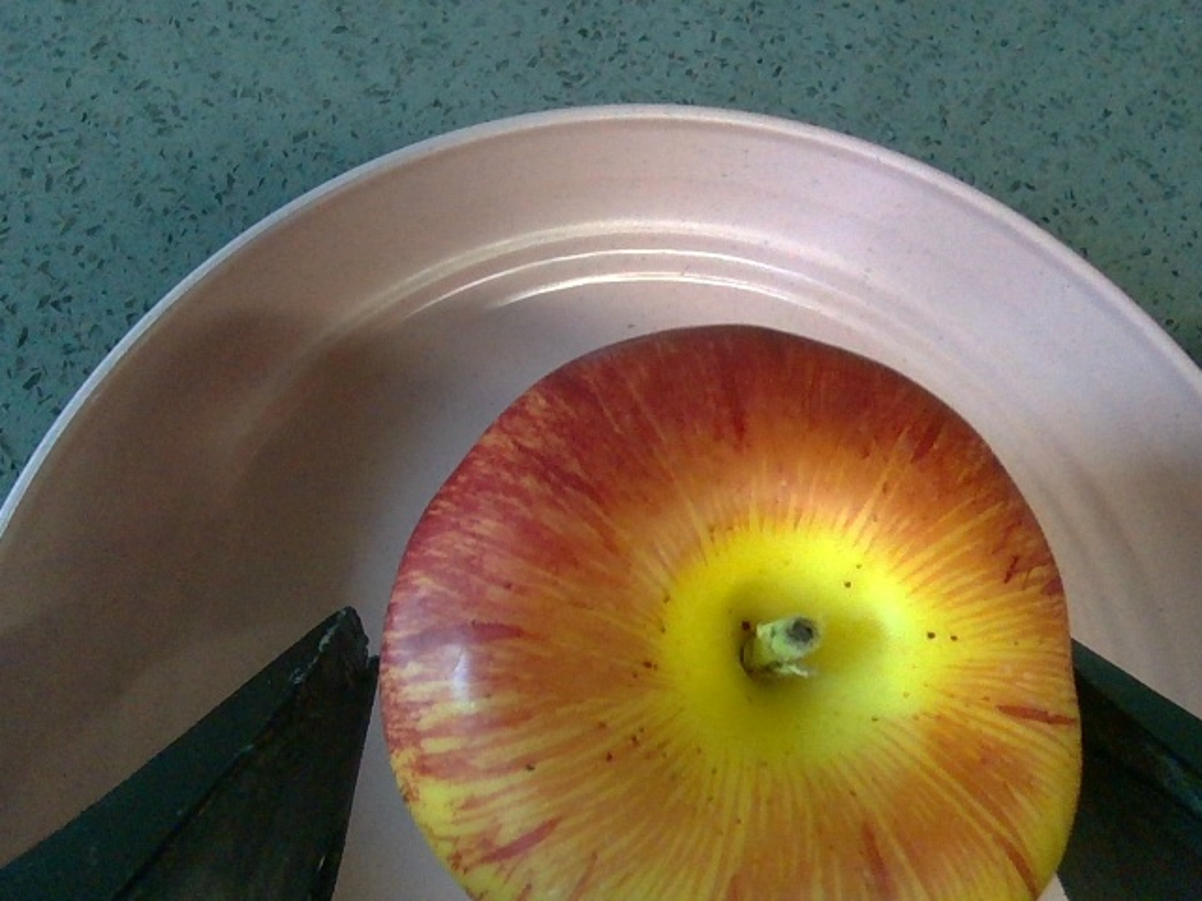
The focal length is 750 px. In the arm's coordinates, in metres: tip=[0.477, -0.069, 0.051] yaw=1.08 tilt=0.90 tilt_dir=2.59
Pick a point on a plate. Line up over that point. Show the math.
Plate: at (282, 432)
Going straight down, the gripper lands at: (665, 619)
Error right in the image ~ -0.060 m
Error up in the image ~ 0.030 m
Image right, in the arm's axes = (cos(yaw), sin(yaw)) = (cos(1.08), sin(1.08)) = (0.471, 0.882)
Image up, in the arm's axes = (-sin(yaw), cos(yaw)) = (-0.882, 0.471)
Move = error right * image right + error up * image up = -0.060 * (0.471, 0.882) + 0.030 * (-0.882, 0.471) = (-0.055, -0.039) m
Target = tip + move = (0.477, -0.069) + (-0.055, -0.039) = (0.422, -0.108) m
Distance to move = sqrt((-0.055)**2 + (-0.039)**2) = 0.067 m
Already lined up (within 0.02 m)? 0.067 >= 0.02, so no
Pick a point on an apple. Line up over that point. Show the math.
Apple: at (733, 641)
Going straight down, the gripper lands at: (665, 619)
Error right in the image ~ 0.000 m
Error up in the image ~ -0.008 m
Image right, in the arm's axes = (cos(yaw), sin(yaw)) = (cos(1.08), sin(1.08)) = (0.471, 0.882)
Image up, in the arm's axes = (-sin(yaw), cos(yaw)) = (-0.882, 0.471)
Move = error right * image right + error up * image up = 0.000 * (0.471, 0.882) + (-0.008) * (-0.882, 0.471) = (0.007, -0.004) m
Target = tip + move = (0.477, -0.069) + (0.007, -0.004) = (0.484, -0.073) m
Distance to move = sqrt(0.007**2 + (-0.004)**2) = 0.008 m
Already lined up (within 0.02 m)? 0.008 < 0.02, so yes
